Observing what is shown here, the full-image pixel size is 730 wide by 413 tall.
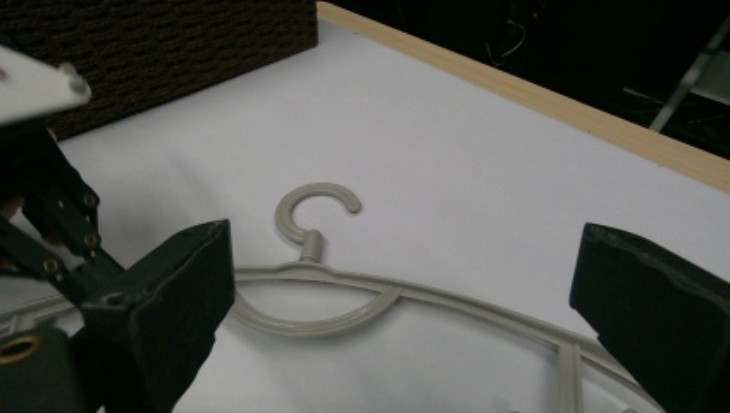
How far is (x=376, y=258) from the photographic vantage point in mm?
262

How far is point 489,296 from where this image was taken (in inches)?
9.51

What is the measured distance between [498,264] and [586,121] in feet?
0.863

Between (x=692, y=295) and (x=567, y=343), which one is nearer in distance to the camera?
(x=692, y=295)

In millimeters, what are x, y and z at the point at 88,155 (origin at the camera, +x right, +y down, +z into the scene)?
(-252, -46, 339)

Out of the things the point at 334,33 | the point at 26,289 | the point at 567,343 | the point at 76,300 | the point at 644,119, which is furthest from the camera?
the point at 644,119

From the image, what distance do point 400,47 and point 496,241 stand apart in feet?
1.242

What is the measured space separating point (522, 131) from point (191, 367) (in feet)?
1.203

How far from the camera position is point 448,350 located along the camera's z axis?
8.55 inches

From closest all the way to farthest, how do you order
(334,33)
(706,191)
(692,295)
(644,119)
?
(692,295), (706,191), (334,33), (644,119)

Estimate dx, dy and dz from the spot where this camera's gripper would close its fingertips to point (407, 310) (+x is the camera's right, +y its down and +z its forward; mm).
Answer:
(18, 59, 123)

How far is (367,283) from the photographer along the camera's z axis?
24.6 cm

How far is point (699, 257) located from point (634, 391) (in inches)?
5.07

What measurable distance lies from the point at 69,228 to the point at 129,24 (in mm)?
233

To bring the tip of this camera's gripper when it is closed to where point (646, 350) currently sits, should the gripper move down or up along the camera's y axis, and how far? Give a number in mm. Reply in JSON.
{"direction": "down", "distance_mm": 22}

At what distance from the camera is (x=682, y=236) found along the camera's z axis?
27.6 centimetres

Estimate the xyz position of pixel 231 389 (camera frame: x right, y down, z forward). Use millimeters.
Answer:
(-72, 100, 202)

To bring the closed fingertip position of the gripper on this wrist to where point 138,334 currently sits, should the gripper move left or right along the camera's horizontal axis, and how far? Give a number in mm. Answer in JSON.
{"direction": "left", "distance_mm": 43}

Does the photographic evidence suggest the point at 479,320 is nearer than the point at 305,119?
Yes

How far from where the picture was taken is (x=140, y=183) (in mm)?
315

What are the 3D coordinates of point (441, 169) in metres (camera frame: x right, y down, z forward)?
(0.068, -0.032, 0.329)

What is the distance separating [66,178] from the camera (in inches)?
7.86

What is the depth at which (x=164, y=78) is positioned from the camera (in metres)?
0.380

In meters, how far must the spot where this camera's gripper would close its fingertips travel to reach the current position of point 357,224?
0.173

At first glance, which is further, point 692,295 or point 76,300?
point 76,300

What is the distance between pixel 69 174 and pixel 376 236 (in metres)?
0.189

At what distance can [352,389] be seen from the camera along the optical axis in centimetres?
20.3
